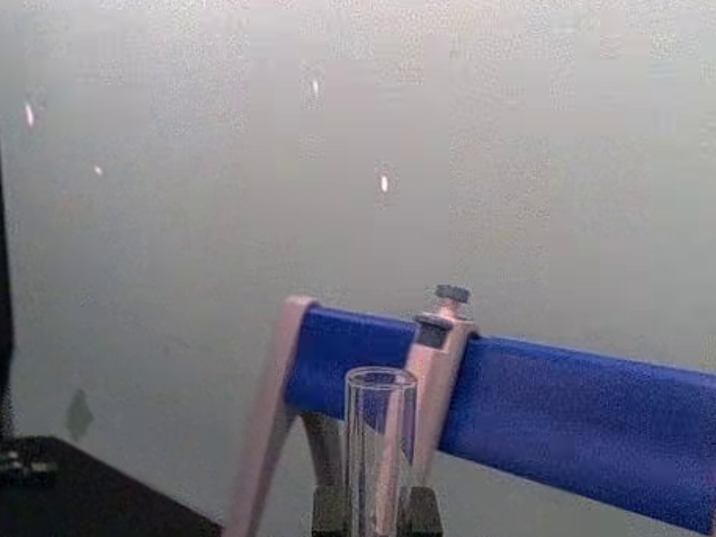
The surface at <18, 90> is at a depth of 893 mm.
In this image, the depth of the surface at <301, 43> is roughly 564 mm.
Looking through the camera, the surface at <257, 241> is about 604 mm away.
